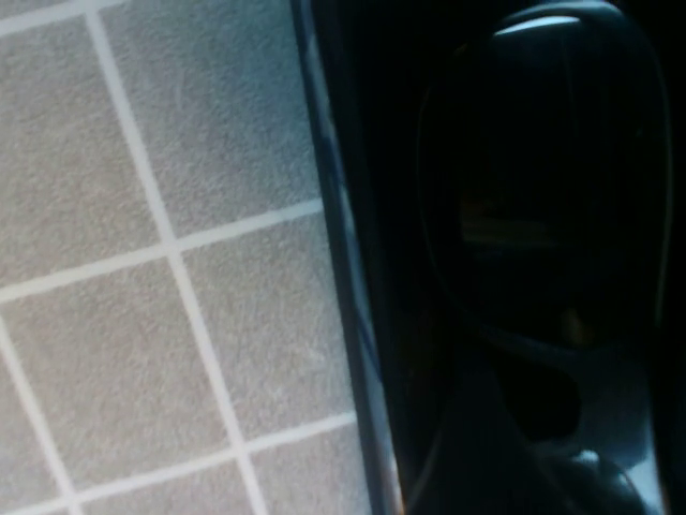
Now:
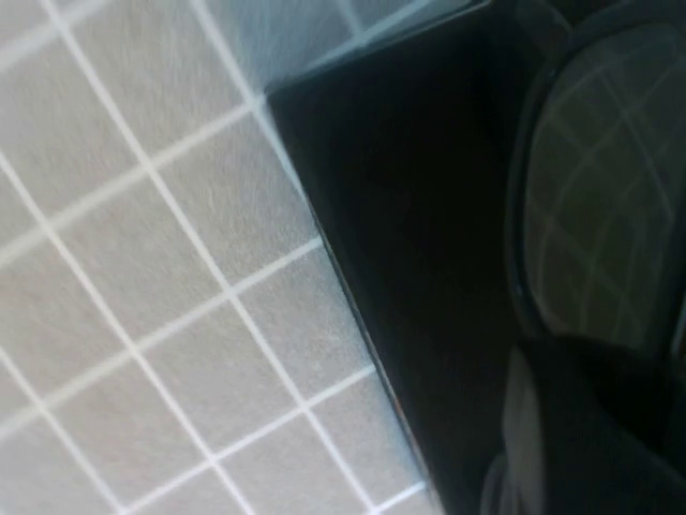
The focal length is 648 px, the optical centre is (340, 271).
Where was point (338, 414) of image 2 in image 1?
[289, 472]
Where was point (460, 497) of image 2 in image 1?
out of view
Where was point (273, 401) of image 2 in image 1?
[195, 432]
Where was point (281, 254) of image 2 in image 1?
[270, 207]
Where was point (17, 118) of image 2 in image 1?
out of view
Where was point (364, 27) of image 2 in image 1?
out of view
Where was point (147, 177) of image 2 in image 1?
[81, 16]
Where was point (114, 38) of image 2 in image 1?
out of view
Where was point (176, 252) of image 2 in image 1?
[98, 157]
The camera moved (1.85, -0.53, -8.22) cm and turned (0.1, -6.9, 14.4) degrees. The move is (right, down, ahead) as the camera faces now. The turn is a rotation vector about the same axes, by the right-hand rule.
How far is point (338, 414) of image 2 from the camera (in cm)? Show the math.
In image 1: (289, 472)
Lens distortion: small
Without the rotation = (289, 472) rotated by (-0.1, 6.9, -14.4) degrees = (418, 470)
Parallax in x = 418 - 338 = 80 px
Pixels from centre = 418 - 340 = 78 px
Depth = (focal length * move right - pixels from centre * move ahead) / parallax = (648 * 1.85 - 78 * (-8.22)) / 80 = (1198.8 - (-641.16)) / 80 = 1839.96 / 80 = 23.0 cm
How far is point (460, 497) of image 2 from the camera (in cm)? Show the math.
In image 1: out of view, so can't triangulate
Estimated depth ≈ 22.7 cm
